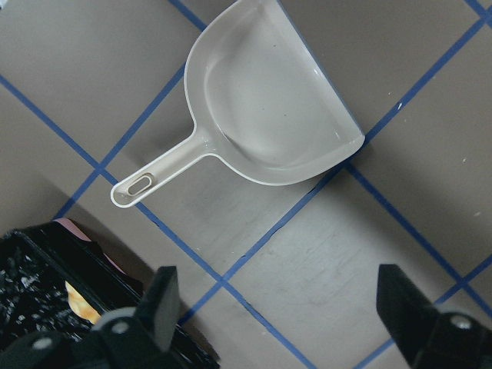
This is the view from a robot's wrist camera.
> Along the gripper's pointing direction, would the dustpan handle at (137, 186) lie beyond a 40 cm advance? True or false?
False.
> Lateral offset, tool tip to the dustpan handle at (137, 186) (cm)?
15 cm left.
